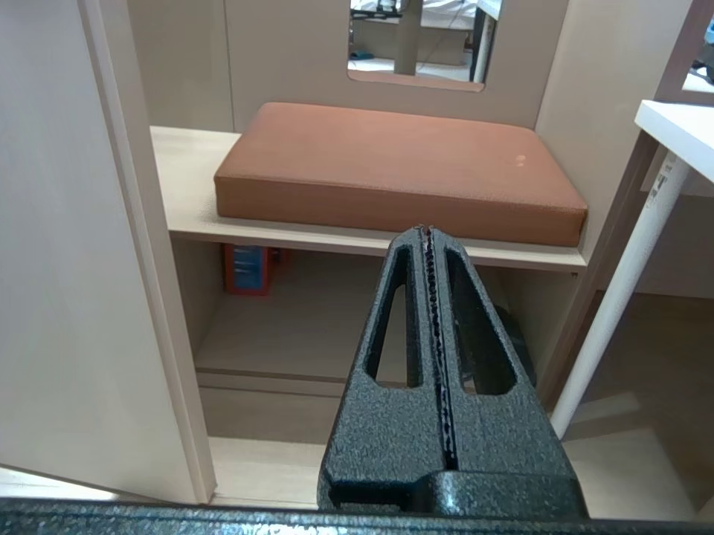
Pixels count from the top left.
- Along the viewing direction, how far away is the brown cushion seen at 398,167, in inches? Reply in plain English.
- Seen from the camera, the brown cushion seen at 398,167 lies at a depth of 37.1 inches.
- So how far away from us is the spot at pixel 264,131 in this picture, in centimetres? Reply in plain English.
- The distance between the lens and the spot at pixel 264,131 is 103.7 centimetres.
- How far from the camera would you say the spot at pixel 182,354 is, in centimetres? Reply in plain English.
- The depth of the spot at pixel 182,354 is 70.2 centimetres.
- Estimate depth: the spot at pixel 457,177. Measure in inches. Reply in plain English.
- The estimated depth of the spot at pixel 457,177 from the camera is 36.8 inches.
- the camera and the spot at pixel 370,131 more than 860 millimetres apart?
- Yep
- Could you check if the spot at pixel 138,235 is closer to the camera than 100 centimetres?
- Yep
